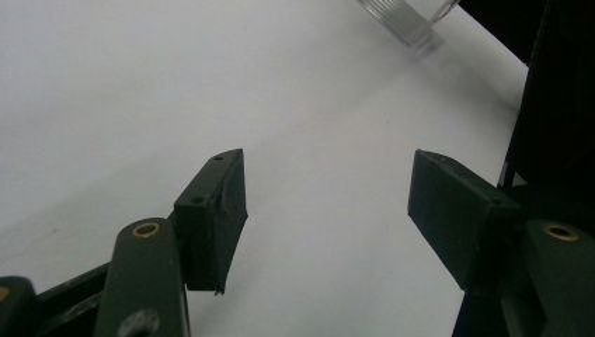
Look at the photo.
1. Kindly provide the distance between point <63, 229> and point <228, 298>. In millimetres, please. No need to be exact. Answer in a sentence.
The estimated distance from point <228, 298> to point <63, 229> is 76 millimetres.
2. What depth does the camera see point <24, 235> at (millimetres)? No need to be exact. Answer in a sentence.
The camera sees point <24, 235> at a depth of 121 millimetres.
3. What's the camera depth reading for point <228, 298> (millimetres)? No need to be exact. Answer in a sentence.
Relative to the camera, point <228, 298> sits at a depth of 142 millimetres.
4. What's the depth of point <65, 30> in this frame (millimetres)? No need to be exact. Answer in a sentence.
The distance between the lens and point <65, 30> is 173 millimetres.
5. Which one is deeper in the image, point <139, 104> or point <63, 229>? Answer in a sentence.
Between point <139, 104> and point <63, 229>, the one that lies farther from the camera is point <139, 104>.
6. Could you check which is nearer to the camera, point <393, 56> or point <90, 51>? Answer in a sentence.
In the comparison between point <393, 56> and point <90, 51>, the closer to the camera is point <90, 51>.
